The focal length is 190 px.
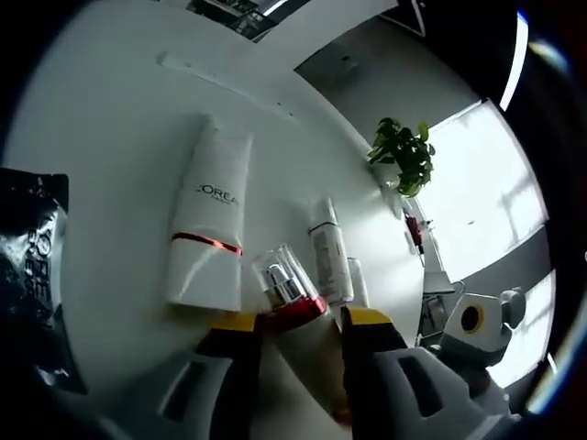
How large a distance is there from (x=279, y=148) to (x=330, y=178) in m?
0.132

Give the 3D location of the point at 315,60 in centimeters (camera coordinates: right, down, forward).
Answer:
(33.5, -296.6, 266.3)

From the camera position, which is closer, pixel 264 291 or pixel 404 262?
pixel 264 291

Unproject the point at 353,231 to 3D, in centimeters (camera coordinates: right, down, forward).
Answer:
(9.8, 1.9, 32.5)

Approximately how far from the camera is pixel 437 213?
6.085ft

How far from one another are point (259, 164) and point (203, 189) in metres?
0.099

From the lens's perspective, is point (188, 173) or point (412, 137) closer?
point (188, 173)

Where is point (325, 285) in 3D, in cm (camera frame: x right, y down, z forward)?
(2.7, 6.3, 17.8)

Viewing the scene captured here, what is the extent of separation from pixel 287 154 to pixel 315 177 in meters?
0.063

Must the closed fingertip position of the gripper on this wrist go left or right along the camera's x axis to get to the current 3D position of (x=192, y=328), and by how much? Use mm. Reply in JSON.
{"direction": "left", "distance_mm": 59}

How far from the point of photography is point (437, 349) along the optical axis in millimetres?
121

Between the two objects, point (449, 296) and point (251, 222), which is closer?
point (251, 222)

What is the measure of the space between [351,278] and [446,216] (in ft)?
7.608

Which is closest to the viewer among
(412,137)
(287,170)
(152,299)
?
(152,299)

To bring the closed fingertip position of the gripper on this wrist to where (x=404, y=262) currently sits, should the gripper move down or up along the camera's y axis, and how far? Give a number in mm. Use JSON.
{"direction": "down", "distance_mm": 94}

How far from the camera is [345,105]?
8.208 ft

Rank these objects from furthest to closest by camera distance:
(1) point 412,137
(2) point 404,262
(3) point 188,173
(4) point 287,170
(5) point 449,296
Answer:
1. (5) point 449,296
2. (1) point 412,137
3. (2) point 404,262
4. (4) point 287,170
5. (3) point 188,173

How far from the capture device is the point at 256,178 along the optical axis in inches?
7.56

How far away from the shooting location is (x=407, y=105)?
195.5cm

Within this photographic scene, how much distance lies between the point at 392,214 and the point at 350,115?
7.549ft

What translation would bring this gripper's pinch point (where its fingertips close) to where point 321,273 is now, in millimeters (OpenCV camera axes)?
(27, 2, 61)

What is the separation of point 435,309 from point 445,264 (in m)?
0.580

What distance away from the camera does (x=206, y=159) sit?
0.134 metres

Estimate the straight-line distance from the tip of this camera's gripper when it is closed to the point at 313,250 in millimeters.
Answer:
86

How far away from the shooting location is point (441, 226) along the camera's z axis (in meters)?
1.812

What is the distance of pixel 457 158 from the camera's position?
1.654m

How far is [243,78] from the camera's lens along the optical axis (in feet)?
0.929
